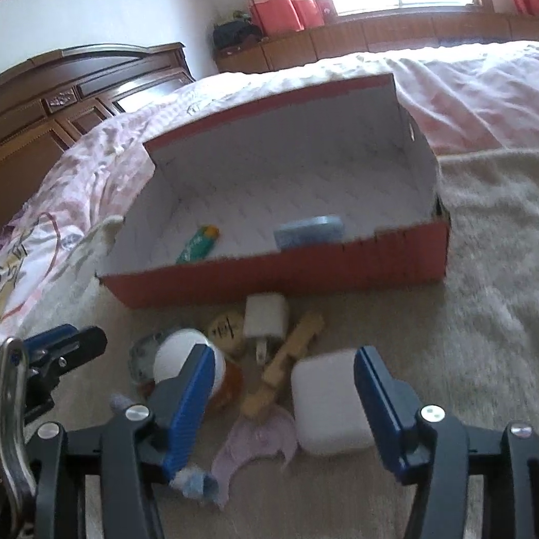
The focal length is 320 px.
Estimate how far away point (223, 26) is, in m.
1.935
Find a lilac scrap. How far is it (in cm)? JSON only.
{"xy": [254, 449], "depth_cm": 15.8}
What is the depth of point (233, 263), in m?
0.194
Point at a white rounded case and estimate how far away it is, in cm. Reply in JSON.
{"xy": [328, 400], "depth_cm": 14.8}
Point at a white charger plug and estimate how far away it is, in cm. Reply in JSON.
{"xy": [264, 323], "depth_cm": 18.8}
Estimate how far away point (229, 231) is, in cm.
29.4
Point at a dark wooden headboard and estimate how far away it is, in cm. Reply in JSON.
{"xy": [37, 123], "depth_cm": 83.9}
